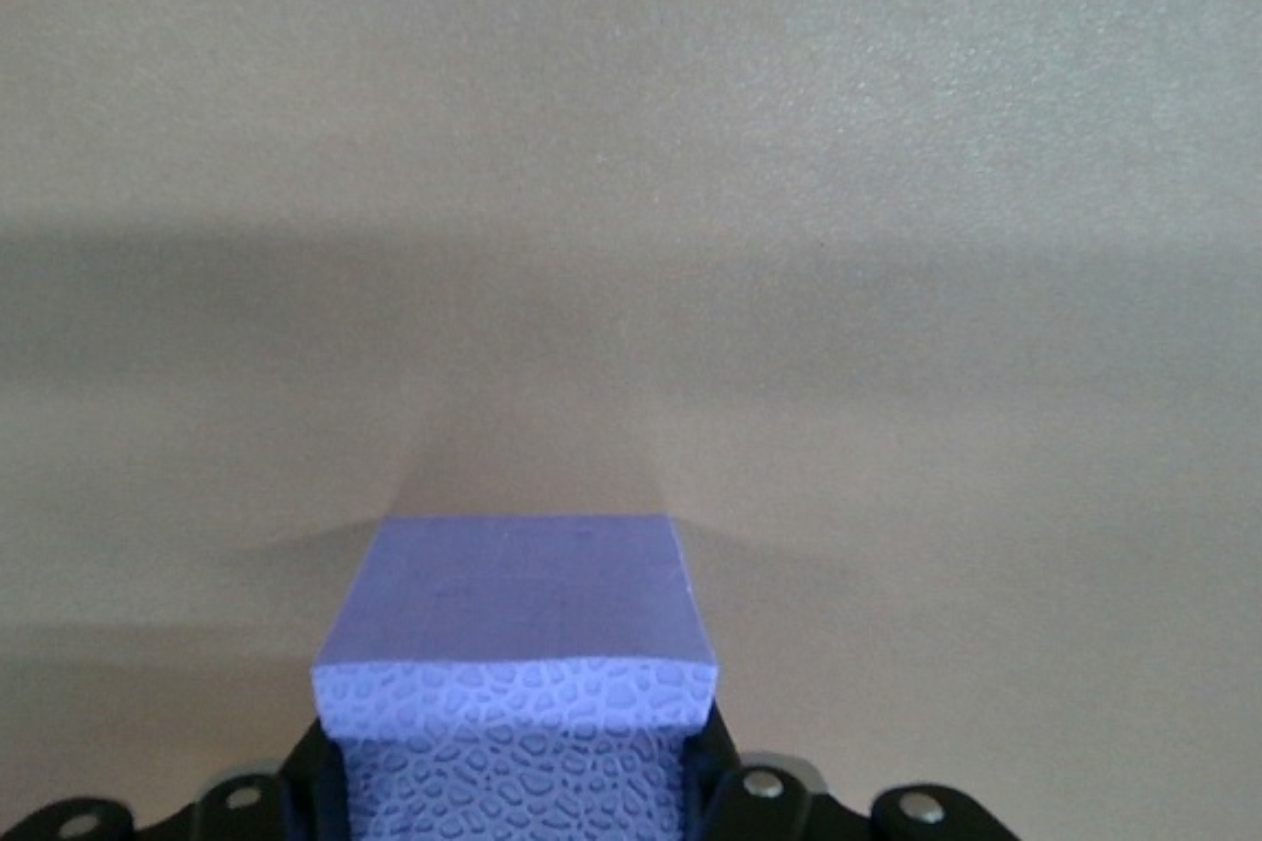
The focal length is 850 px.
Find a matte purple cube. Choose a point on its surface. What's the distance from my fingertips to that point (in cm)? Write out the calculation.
Where the fingertips would meet: pixel (524, 706), depth ≈ 16.4 cm
Matte purple cube: pixel (514, 677), depth ≈ 11.9 cm
Forward = object depth − fingertip depth = 11.9 − 16.4 = -4.5 cm
Right of the fingertips ≈ 0.2 cm
Down from the fingertips ≈ -2.0 cm
Straight-line distance = √(forward² + right² + down²) = √((-4.5)² + 0.2² + (-2.0)²) = 4.9 cm
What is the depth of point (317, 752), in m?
0.126
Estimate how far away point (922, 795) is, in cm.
10.8
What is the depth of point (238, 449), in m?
0.173
